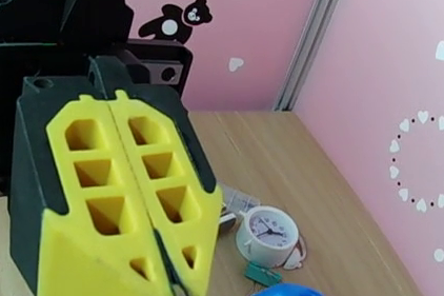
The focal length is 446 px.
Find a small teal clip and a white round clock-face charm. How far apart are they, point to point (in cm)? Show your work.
Small teal clip: at (260, 273), depth: about 61.5 cm
White round clock-face charm: at (267, 235), depth: about 64.5 cm
Difference in the image plane: about 5.3 cm
Depth difference = 64.5 - 61.5 = 3.0 cm
Distance = sqrt(difference in the image plane^2 + depth difference^2) = sqrt(5.3^2 + 3.0^2) = 6.1 cm
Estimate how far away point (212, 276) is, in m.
0.61
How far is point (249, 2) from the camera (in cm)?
83.3
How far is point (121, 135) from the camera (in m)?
0.12
